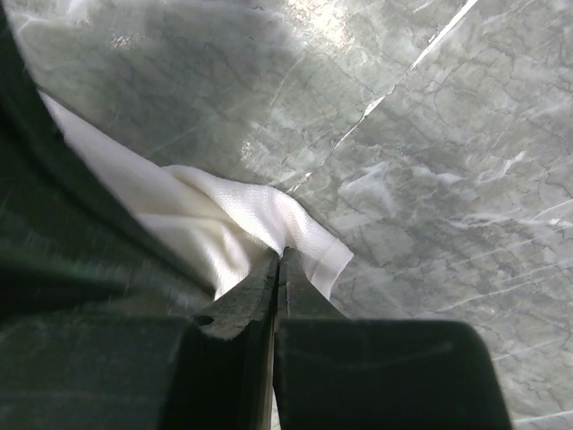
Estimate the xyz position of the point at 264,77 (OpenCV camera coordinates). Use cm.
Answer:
(-1.1, -5.3, 13.7)

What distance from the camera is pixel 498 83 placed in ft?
0.413

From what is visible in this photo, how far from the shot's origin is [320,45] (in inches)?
5.12

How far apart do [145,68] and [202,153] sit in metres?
0.040

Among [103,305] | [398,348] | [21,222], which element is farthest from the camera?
[103,305]

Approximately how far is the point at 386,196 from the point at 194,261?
0.277ft

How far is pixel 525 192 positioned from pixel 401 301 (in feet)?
0.222

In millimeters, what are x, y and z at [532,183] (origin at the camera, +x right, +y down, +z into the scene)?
(93, -12, 135)

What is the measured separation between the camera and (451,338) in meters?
0.032

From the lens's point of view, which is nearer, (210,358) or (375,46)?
(210,358)

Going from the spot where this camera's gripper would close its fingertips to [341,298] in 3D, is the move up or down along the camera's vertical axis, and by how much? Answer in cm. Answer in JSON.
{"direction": "down", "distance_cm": 2.1}

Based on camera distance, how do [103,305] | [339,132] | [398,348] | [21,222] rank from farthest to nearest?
[339,132]
[103,305]
[21,222]
[398,348]

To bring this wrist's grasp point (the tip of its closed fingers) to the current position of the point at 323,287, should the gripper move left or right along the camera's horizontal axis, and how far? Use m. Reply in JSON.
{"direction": "right", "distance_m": 0.019}

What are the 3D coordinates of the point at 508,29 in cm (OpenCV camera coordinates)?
(7.4, -6.3, 12.0)

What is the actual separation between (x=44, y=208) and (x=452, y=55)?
13.5cm

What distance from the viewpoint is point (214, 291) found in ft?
0.487

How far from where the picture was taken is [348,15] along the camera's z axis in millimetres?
125

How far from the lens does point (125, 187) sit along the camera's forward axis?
0.151 meters

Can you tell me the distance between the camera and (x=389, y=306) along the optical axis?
16.1 centimetres

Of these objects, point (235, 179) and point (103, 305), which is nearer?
point (103, 305)

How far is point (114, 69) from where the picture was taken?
5.65 inches

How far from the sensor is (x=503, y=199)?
13.9cm

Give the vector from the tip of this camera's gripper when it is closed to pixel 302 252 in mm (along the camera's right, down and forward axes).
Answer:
(9, -2, 1)

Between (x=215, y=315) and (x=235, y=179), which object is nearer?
(x=215, y=315)

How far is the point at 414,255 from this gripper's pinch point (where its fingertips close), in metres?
0.058

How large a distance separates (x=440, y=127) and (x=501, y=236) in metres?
0.052
